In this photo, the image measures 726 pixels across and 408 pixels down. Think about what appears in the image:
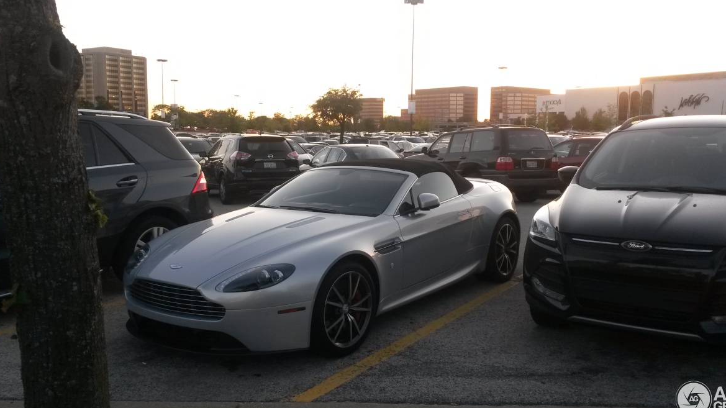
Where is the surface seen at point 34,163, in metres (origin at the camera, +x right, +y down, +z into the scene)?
(-1.32, -0.16, 2.55)

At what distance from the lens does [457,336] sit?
16.6 ft

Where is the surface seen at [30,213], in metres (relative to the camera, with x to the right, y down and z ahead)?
(-1.34, 0.04, 2.57)

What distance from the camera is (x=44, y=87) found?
253cm

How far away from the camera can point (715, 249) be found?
3.88 m

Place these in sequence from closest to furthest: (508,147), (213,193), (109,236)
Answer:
1. (109,236)
2. (508,147)
3. (213,193)

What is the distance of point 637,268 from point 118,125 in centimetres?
530

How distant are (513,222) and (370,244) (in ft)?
8.57

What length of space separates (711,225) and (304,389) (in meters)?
2.82

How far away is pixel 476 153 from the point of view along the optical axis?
46.1 feet

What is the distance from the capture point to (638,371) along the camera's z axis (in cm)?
432

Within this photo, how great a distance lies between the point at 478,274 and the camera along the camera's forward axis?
21.5ft

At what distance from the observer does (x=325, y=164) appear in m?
6.79

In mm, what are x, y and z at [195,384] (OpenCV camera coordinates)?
(-1107, 1198, 4216)

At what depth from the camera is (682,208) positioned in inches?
170

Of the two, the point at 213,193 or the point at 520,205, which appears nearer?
the point at 520,205

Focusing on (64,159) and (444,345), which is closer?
(64,159)

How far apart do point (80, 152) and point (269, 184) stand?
41.0ft

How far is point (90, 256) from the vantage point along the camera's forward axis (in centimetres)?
273

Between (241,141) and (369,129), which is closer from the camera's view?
(241,141)

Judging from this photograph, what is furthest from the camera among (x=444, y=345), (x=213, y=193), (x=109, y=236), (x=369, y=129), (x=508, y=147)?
(x=369, y=129)

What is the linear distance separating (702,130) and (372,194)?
291cm

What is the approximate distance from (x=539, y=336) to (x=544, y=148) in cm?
956
